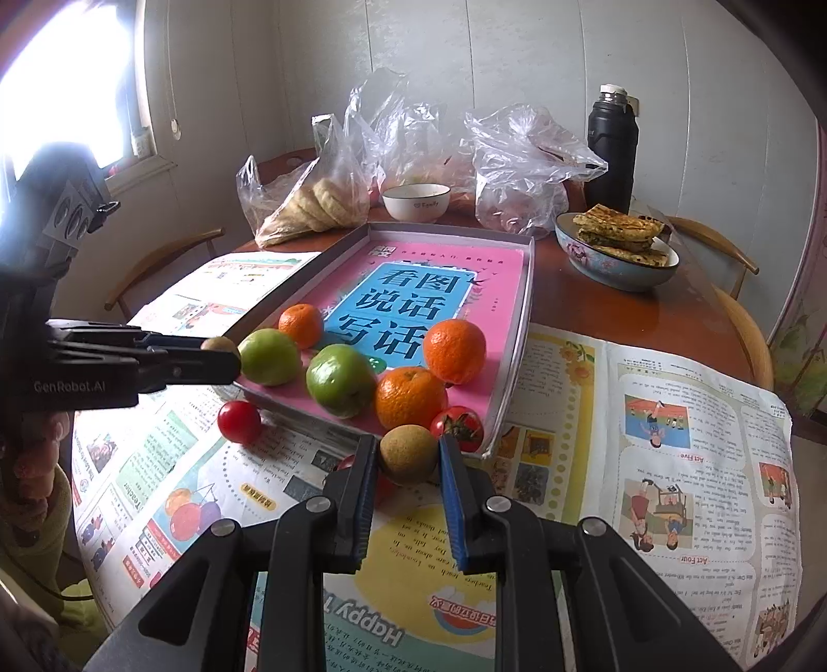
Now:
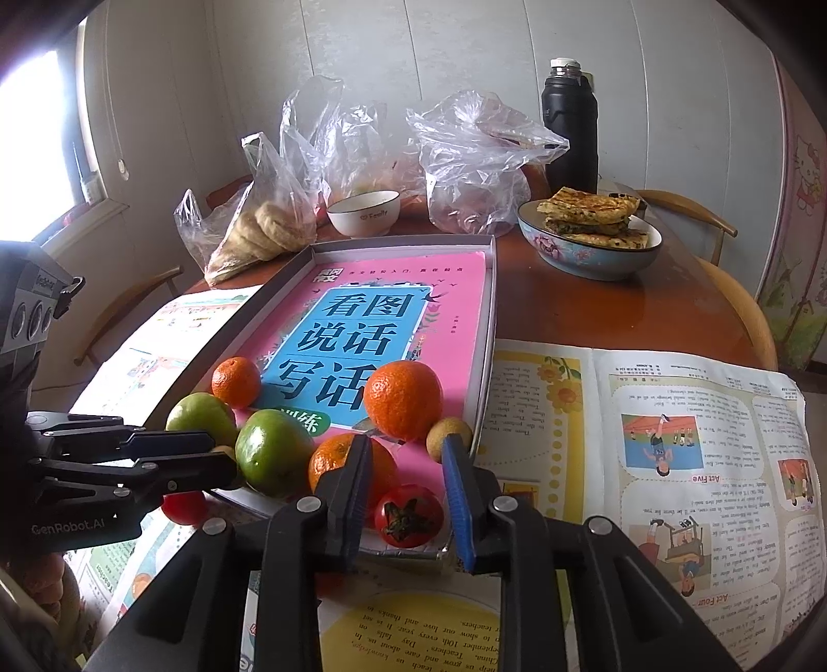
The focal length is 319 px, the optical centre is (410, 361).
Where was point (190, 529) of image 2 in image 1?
[239, 447]
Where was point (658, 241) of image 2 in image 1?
[675, 262]
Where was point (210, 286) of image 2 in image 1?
[260, 247]
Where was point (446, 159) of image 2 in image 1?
[497, 165]
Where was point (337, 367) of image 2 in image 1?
[393, 325]
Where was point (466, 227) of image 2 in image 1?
[508, 227]
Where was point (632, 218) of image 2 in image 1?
[655, 240]
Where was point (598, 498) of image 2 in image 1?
[601, 452]
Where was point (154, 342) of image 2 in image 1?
[203, 291]
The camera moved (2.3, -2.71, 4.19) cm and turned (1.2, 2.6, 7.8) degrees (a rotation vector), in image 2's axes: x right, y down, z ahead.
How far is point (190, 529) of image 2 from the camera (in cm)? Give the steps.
In image 1: (239, 447)
Lens distortion: too large to triangulate
Depth ≈ 14.9 cm
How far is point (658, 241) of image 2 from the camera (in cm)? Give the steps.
In image 1: (675, 262)
Lens distortion: too large to triangulate
Depth ≈ 26.3 cm
